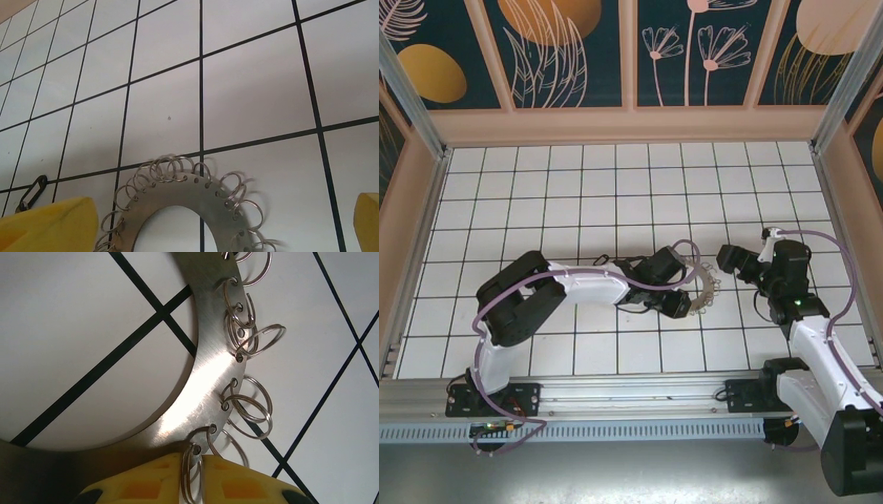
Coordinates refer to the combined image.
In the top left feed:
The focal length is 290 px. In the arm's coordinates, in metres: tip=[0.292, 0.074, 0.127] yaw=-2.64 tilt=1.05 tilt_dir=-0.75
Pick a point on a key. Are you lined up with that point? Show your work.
Key: at (35, 193)
Going straight down, the gripper lands at: (312, 234)
Error right in the image ≈ -0.315 m
Error up in the image ≈ 0.060 m
Image right, in the arm's axes = (cos(yaw), sin(yaw)) = (cos(-2.64), sin(-2.64)) = (-0.877, -0.481)
Image up, in the arm's axes = (-sin(yaw), cos(yaw)) = (0.481, -0.877)
Move = error right × image right + error up × image up = -0.315 × (-0.877, -0.481) + 0.060 × (0.481, -0.877) = (0.305, 0.099) m
Target = tip + move = (0.292, 0.074) + (0.305, 0.099) = (0.597, 0.173) m
Distance to move = √(0.305² + 0.099²) = 0.321 m
Lined up (within 0.02 m)? 0.321 ≥ 0.02, so no
